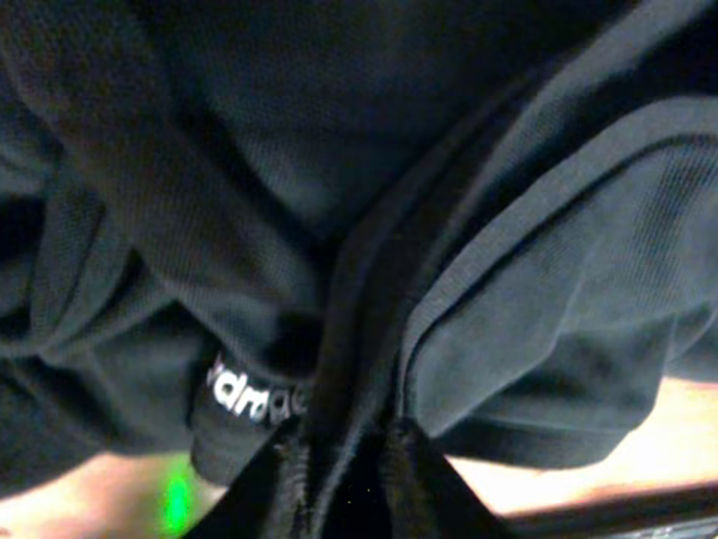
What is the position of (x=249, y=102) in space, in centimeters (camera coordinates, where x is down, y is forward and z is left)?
(-3.0, 8.8, 2.0)

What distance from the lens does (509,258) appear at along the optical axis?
0.343 feet

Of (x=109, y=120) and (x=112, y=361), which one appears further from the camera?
(x=112, y=361)

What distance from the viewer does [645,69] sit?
0.097 m

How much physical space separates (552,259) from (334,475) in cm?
6.3

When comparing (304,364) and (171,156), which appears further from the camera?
(304,364)

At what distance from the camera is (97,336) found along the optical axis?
10.6 centimetres

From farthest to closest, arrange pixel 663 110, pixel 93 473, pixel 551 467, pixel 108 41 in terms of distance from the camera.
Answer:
pixel 93 473 → pixel 551 467 → pixel 663 110 → pixel 108 41

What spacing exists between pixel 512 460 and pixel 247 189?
0.114 metres

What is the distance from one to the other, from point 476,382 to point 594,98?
0.220ft

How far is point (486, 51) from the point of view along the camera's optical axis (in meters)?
0.097

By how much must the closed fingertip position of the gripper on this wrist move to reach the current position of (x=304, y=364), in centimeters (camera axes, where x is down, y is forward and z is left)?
(-1.3, 1.4, 0.9)

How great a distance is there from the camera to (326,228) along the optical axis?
102 mm

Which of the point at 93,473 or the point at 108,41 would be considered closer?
the point at 108,41

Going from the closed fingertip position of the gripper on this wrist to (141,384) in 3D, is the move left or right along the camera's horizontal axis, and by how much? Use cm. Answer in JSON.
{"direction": "left", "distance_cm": 5.2}

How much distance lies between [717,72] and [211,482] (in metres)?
0.150

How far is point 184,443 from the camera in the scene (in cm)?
13.7

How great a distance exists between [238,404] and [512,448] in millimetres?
84

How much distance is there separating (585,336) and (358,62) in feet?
0.327

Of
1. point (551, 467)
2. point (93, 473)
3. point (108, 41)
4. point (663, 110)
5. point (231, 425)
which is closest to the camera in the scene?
point (108, 41)

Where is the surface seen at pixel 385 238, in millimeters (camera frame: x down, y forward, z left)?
(-6, 99, -5)

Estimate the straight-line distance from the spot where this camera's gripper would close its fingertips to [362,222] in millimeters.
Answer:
44

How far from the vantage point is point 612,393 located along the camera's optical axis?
0.147 m

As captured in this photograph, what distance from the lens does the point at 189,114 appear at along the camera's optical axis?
8.4 centimetres

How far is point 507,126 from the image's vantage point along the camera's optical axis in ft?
0.311

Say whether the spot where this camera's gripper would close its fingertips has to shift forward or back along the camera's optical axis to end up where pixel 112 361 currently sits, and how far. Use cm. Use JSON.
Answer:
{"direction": "forward", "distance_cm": 1.9}

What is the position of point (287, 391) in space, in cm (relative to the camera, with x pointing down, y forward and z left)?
(3.0, 11.8, 1.7)
